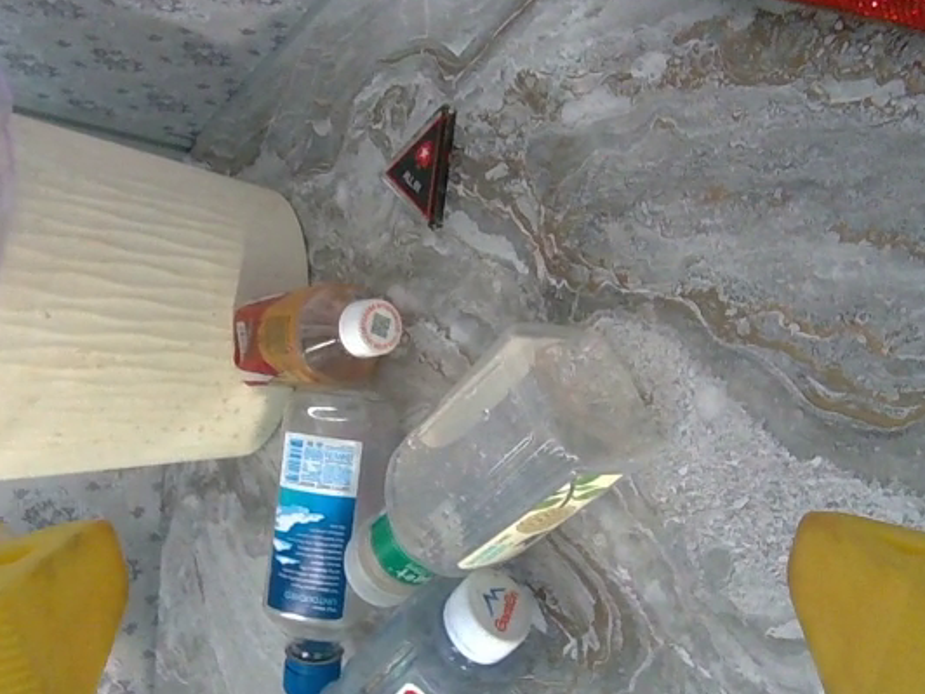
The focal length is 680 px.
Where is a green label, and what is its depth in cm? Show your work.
Location: (392, 555)
Opposite edges: (372, 527), (418, 584)
Span in the image = √((418 − 372)² + (584 − 527)²) = 73 px
Actual span ≈ 3.2 cm
Distance from the camera = focal length × actual span / span in the image = 680 × 3.2 / 73 = 29.8 cm
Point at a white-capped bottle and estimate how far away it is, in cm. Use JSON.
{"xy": [442, 654], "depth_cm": 26.7}
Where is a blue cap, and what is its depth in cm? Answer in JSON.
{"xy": [312, 668], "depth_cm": 35.0}
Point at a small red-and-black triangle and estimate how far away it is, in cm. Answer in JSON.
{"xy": [416, 176], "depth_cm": 38.5}
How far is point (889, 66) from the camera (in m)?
0.20
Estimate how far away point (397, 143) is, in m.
0.42
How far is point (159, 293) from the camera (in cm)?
41.5
